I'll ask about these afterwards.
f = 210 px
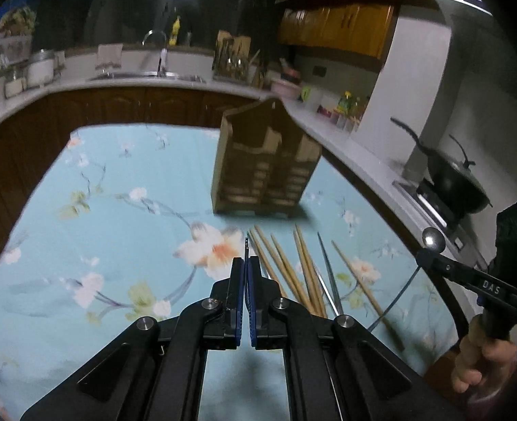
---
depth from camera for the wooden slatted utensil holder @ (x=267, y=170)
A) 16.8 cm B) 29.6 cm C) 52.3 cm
B
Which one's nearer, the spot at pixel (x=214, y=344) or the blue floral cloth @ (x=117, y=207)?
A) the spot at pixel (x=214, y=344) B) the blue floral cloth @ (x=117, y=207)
A
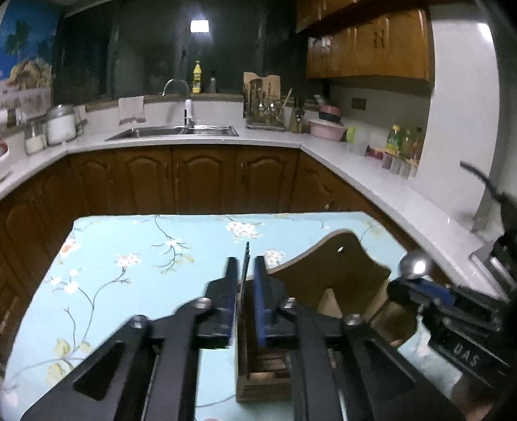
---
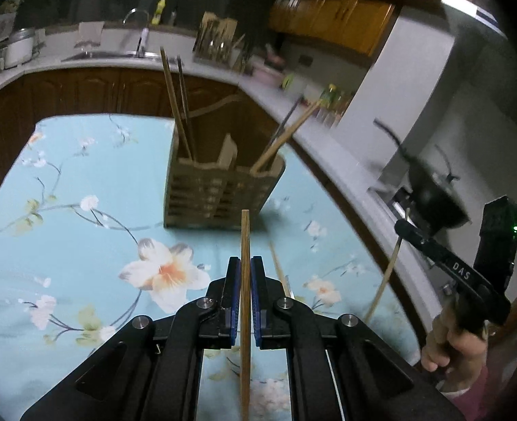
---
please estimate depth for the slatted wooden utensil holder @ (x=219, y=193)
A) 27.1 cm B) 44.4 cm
A
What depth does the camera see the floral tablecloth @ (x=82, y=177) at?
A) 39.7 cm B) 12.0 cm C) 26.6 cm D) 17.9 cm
C
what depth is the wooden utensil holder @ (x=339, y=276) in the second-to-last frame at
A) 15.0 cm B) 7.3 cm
A
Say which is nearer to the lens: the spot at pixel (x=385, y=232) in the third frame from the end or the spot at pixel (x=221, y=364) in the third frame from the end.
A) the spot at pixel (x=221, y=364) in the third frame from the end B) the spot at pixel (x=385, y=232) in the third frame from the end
A
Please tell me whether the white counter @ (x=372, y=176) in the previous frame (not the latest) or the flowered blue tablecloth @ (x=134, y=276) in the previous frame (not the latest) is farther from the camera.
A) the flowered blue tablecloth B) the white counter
B
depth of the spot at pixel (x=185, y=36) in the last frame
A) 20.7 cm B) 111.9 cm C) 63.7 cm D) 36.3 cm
B
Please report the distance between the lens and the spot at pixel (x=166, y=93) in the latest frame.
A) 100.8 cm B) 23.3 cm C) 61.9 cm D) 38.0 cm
A
